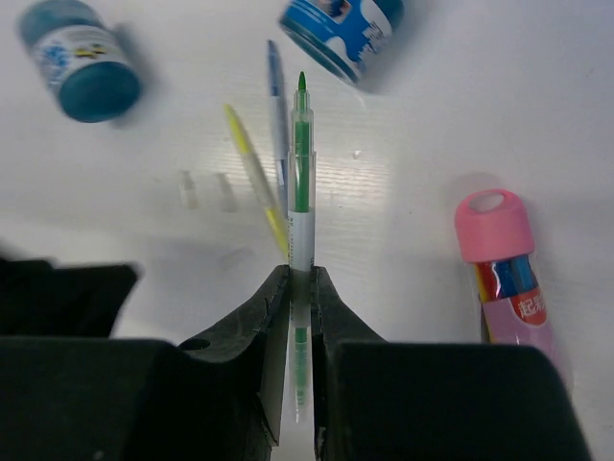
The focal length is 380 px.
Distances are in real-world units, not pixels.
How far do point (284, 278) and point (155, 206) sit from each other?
0.243 metres

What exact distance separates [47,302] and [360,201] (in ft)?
0.654

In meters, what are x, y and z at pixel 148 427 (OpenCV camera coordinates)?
(-0.014, 0.016, 0.030)

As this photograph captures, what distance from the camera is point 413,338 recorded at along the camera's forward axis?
273mm

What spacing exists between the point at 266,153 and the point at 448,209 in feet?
0.472

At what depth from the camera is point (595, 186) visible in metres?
0.235

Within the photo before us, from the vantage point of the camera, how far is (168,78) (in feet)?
1.047

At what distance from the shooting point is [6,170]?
1.249ft

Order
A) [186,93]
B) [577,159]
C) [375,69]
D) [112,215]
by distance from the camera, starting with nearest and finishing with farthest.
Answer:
[577,159], [375,69], [186,93], [112,215]

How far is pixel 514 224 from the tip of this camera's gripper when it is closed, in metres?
0.140

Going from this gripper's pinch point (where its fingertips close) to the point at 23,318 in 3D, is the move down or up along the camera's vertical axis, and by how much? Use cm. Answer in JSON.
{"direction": "down", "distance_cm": 2.4}

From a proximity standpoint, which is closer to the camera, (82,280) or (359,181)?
(82,280)

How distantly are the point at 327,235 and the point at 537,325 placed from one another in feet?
0.485

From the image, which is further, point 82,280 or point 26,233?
point 26,233

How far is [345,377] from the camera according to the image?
0.105 ft

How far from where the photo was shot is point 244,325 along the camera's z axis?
8.8 cm

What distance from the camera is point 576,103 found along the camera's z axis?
0.772ft

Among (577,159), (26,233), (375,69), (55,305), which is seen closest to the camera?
(55,305)

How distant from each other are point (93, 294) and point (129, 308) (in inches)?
5.70

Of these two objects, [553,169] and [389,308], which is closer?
[553,169]

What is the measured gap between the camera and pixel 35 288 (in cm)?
18.2

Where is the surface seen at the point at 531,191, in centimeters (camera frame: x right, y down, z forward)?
(14.2, -2.4, 24.6)

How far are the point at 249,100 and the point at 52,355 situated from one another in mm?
290

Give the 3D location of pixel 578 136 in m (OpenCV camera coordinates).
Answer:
(0.167, -0.058, 0.236)

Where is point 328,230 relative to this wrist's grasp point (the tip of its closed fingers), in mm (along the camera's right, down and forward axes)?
(16, -17, 138)

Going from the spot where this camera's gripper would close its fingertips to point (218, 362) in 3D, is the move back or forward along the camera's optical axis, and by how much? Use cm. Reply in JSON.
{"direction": "back", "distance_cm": 10.6}

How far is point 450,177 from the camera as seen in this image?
0.852 ft
